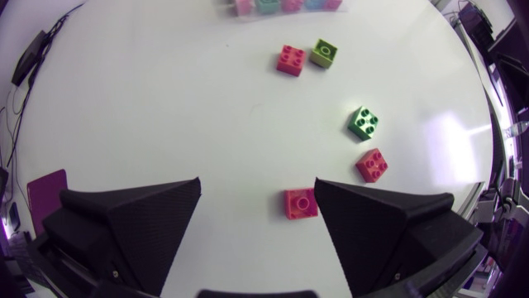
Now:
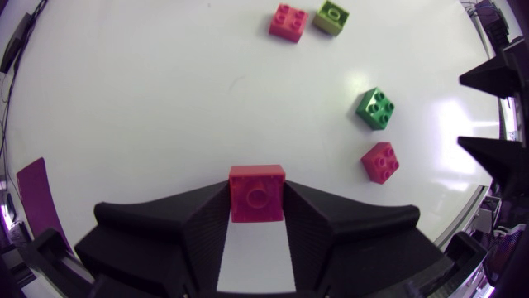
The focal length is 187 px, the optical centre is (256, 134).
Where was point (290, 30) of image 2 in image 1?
[293, 66]
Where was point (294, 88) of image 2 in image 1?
[298, 111]
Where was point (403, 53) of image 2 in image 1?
[385, 75]
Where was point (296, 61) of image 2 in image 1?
[298, 91]
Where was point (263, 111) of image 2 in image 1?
[275, 129]
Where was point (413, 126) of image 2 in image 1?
[398, 134]
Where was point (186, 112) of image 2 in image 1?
[214, 131]
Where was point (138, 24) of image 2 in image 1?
[166, 57]
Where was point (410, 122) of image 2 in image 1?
[395, 132]
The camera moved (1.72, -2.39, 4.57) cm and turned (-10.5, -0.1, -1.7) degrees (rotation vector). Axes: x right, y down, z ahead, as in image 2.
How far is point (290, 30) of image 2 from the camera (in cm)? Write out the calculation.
Match in image 1: (293, 66)
Lens distortion: too large to triangulate
Estimated depth ≈ 15.5 cm
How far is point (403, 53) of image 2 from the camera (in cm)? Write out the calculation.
Match in image 1: (385, 75)
Lens distortion: too large to triangulate
Estimated depth ≈ 18.1 cm
